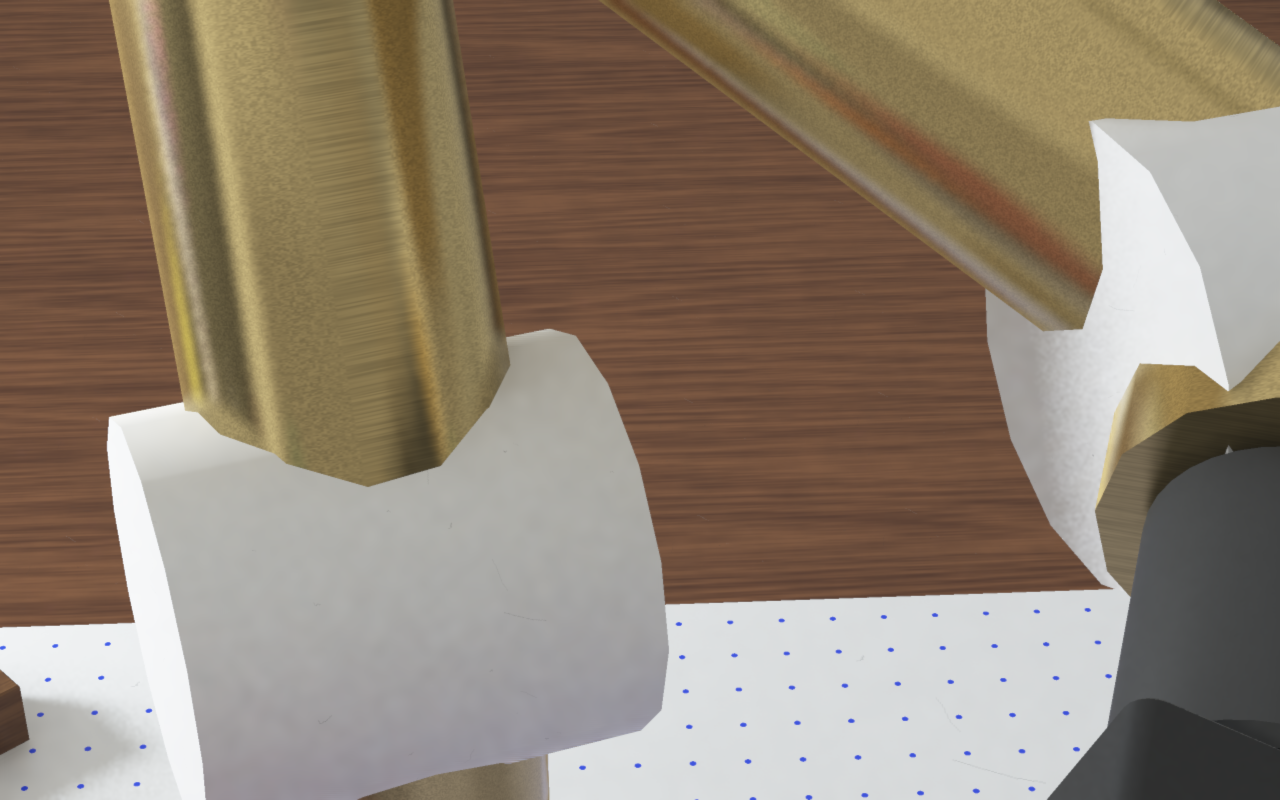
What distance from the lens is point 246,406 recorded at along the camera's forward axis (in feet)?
1.930

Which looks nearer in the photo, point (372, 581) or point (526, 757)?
point (372, 581)

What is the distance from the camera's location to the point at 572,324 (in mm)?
2424

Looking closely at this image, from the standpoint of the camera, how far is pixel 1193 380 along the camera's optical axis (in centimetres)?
49.7

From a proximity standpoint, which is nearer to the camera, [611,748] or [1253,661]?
[1253,661]

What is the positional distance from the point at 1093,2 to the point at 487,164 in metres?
2.181

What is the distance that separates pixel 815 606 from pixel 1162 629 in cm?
42.4

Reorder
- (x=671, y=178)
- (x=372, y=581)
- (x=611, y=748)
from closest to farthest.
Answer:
(x=372, y=581) → (x=611, y=748) → (x=671, y=178)

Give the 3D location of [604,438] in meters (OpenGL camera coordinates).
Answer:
(-0.008, -0.009, -0.603)

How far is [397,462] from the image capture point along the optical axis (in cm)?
58.8

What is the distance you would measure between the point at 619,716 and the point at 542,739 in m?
0.020

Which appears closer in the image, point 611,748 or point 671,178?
point 611,748

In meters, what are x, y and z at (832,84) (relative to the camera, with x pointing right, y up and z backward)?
(0.040, 0.066, -0.536)

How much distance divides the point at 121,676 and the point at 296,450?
0.990 feet

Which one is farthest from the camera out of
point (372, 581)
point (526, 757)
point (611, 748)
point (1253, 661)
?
point (611, 748)

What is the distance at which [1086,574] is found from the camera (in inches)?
82.77

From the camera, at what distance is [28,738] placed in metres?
0.832

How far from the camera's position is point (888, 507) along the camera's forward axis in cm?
218.0

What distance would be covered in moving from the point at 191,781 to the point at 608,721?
10.1 centimetres

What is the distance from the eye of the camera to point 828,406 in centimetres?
230.8

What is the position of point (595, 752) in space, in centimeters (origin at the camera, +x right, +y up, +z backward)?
(-1.4, -11.4, -82.8)

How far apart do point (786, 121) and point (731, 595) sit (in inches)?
60.71

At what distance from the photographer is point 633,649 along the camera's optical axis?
1.982ft
